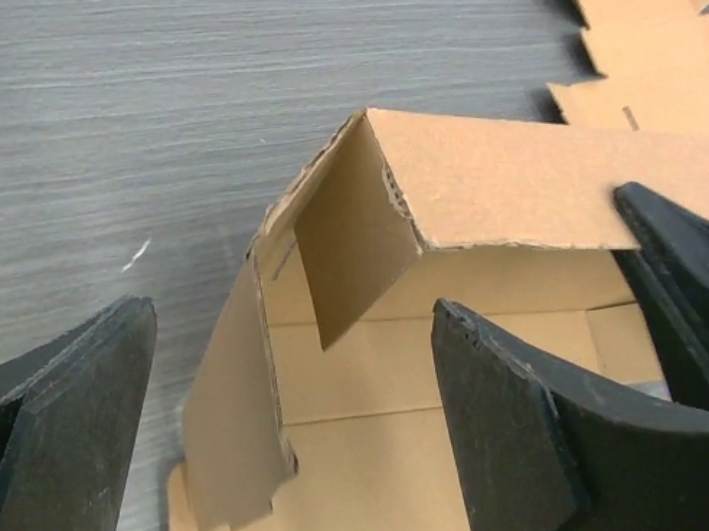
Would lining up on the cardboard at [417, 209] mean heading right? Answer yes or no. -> Yes.
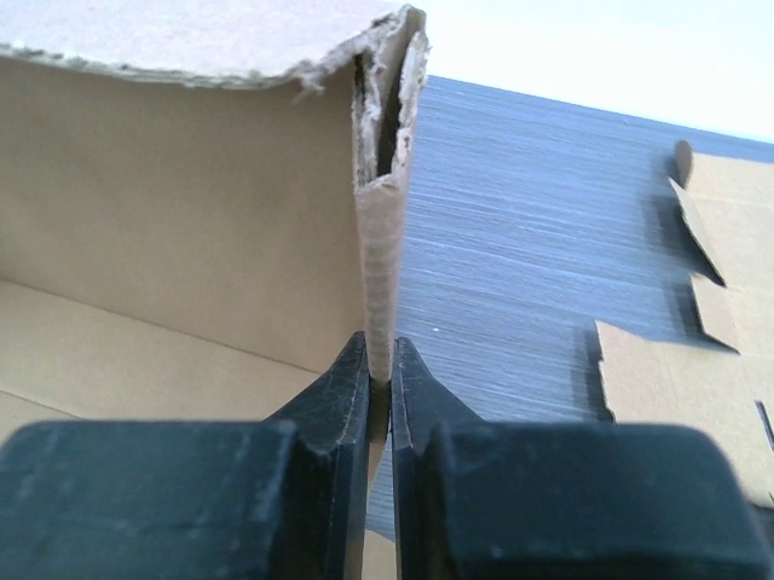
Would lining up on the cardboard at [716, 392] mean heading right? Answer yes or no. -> Yes.
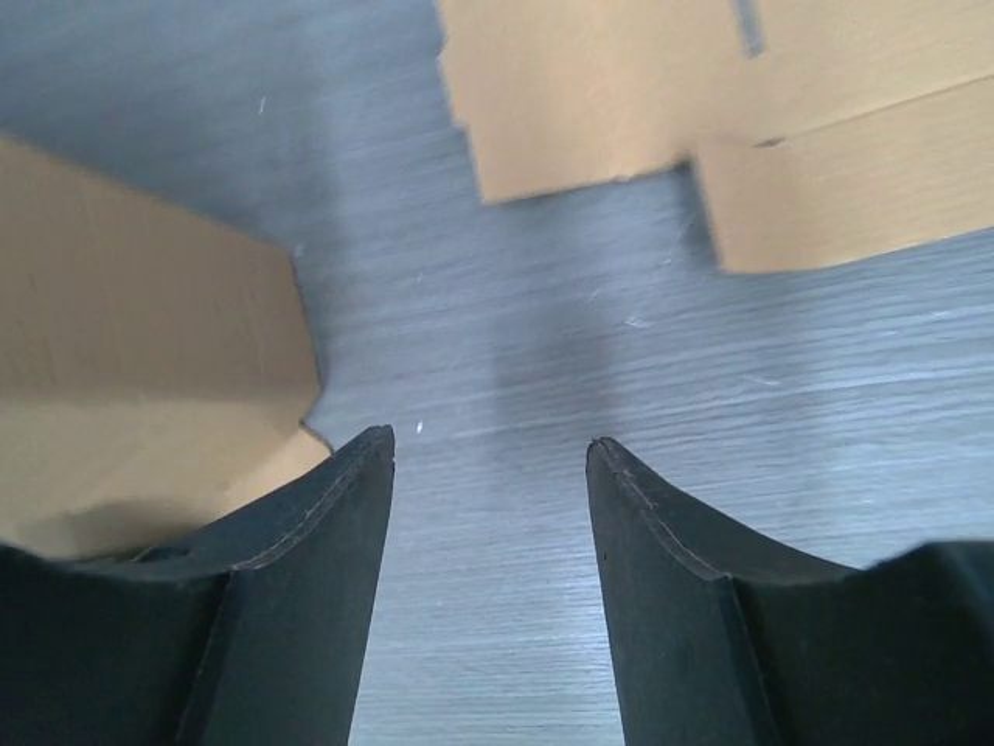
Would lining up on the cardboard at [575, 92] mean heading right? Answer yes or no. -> Yes.
